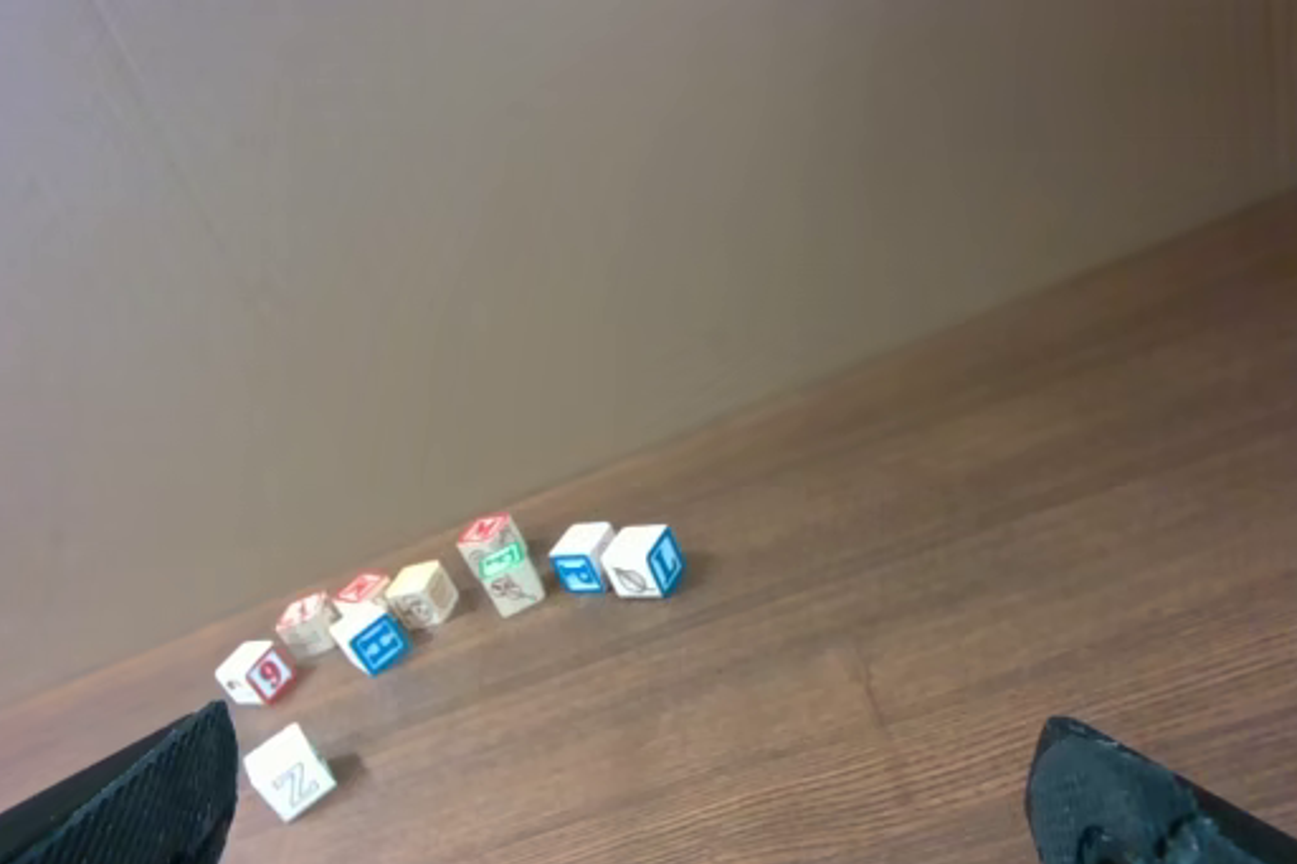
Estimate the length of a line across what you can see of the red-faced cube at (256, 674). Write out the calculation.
Real span ≈ 3.9 cm
Endpoints: (234, 652), (277, 695)
Apparent span = √((277 - 234)² + (695 - 652)²) = 61 px
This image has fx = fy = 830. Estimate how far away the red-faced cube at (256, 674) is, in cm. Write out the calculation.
Depth = focal length · real span / apparent span = 830 · 3.9 / 61 = 53.1 cm
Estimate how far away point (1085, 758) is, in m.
0.08
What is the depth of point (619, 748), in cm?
36.9
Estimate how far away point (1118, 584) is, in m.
0.34
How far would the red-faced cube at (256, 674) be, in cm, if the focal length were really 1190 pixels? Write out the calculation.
Depth = focal length · real span / apparent span = 1190 · 3.9 / 61 = 76.1 cm
